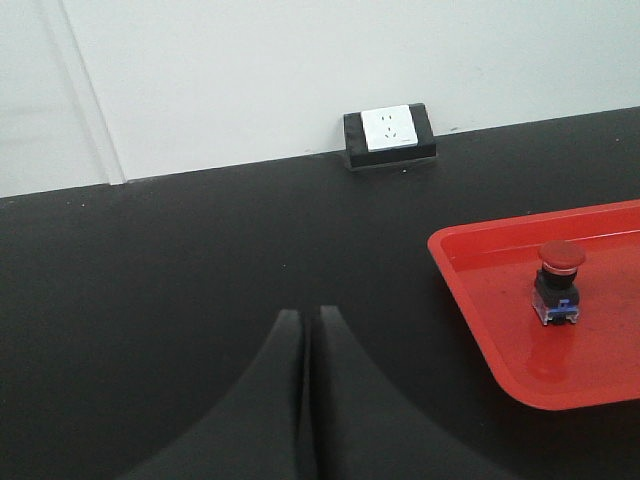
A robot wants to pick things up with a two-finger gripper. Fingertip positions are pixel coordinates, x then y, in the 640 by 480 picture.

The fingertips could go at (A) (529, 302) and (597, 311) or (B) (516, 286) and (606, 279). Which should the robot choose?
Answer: B

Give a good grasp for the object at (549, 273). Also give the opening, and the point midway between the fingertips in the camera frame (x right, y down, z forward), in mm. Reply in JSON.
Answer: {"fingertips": [[522, 272], [595, 284]], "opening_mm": 59, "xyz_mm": [225, 55, 452]}

